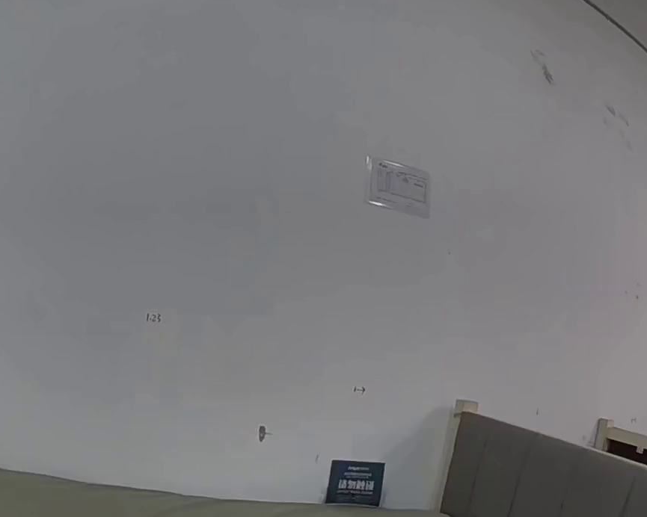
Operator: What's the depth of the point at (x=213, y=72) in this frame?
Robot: 1.254 m
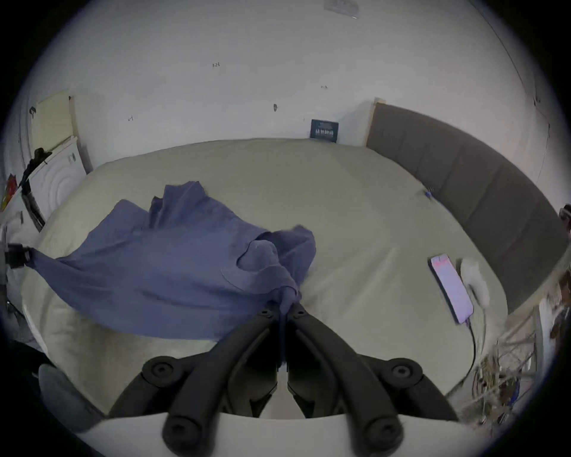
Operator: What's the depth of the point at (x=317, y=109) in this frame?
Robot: 0.839 m
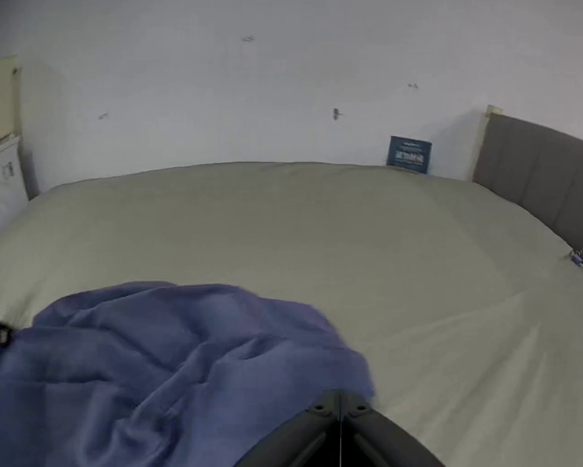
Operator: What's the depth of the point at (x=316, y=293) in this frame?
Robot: 0.304 m
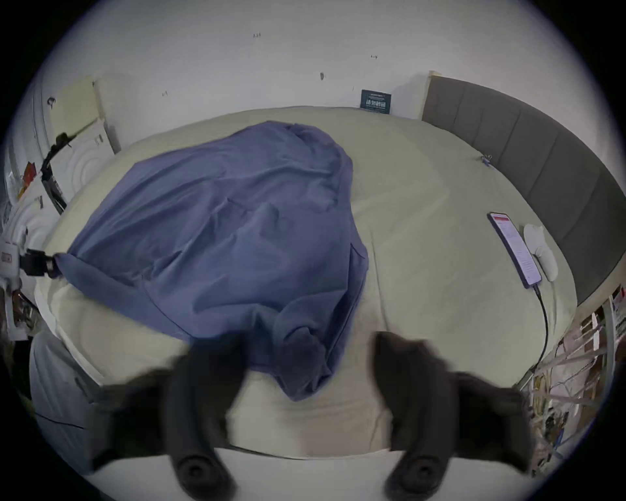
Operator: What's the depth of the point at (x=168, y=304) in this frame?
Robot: 0.165 m
